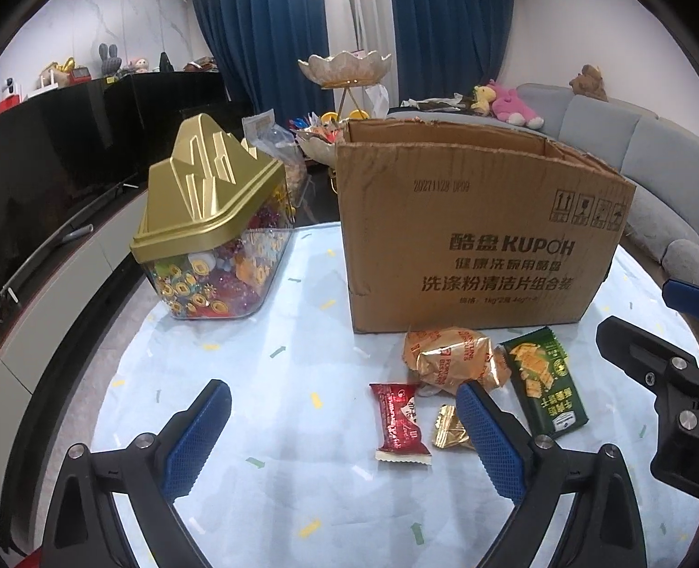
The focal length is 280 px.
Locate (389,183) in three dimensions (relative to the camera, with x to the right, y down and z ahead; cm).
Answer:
(2.3, -5.6, 15.0)

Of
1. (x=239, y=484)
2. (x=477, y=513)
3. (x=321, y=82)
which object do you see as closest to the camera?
(x=477, y=513)

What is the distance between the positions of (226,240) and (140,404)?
16.6 centimetres

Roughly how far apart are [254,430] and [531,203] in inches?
9.43

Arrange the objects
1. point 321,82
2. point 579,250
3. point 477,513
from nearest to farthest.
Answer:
1. point 477,513
2. point 579,250
3. point 321,82

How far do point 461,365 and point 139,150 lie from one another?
6.290 ft

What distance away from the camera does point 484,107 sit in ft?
6.143

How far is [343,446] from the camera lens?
0.159 meters

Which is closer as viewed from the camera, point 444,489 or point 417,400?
point 444,489

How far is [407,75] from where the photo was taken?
79.51 inches

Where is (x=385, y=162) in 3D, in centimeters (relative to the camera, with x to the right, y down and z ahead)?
(2.0, -6.6, 14.3)

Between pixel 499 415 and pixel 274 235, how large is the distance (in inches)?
11.52

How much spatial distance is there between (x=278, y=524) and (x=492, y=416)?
138 mm

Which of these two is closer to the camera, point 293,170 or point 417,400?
point 417,400

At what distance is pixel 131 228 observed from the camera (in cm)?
102.2

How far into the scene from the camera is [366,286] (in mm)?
199

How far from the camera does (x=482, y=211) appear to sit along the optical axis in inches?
6.11

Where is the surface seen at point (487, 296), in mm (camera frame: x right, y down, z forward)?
(106, 8, 199)

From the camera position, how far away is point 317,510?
0.125m

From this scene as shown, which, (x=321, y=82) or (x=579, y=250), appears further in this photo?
(x=321, y=82)

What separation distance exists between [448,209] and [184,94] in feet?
7.677

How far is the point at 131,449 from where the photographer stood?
0.051 meters

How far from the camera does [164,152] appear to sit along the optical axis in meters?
1.259
